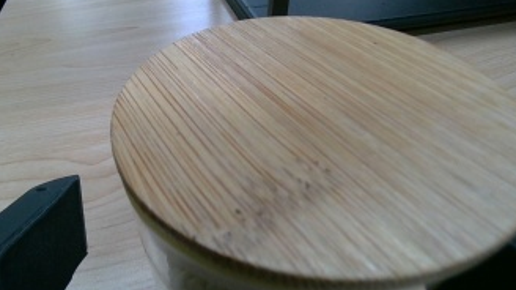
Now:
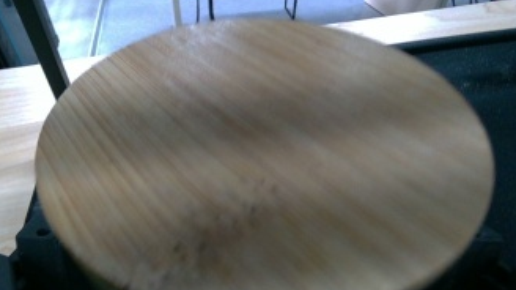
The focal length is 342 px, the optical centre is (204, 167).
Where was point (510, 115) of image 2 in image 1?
out of view
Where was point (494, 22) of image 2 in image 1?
out of view
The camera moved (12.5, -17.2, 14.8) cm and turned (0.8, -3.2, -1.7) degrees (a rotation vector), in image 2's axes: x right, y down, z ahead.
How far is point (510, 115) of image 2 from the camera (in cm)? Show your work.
Match in image 1: out of view, so can't triangulate
Depth ≈ 17.8 cm
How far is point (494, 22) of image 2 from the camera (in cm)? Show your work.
Match in image 1: out of view, so can't triangulate
Depth ≈ 28.1 cm
